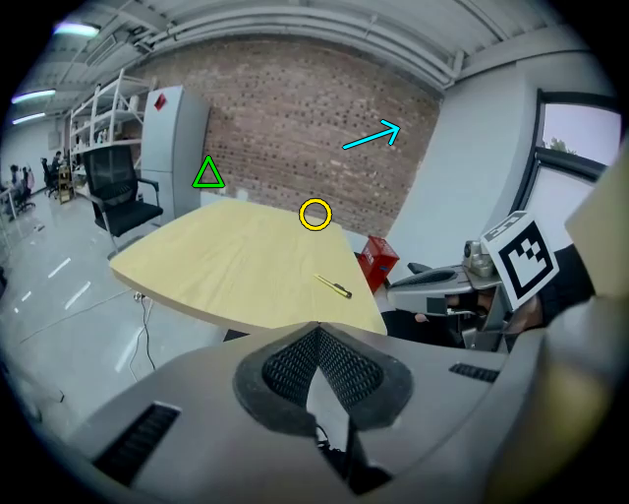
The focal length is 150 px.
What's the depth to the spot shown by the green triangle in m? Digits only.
1.47
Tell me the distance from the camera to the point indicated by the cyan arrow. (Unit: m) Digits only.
1.23
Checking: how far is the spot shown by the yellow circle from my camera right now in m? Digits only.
1.78
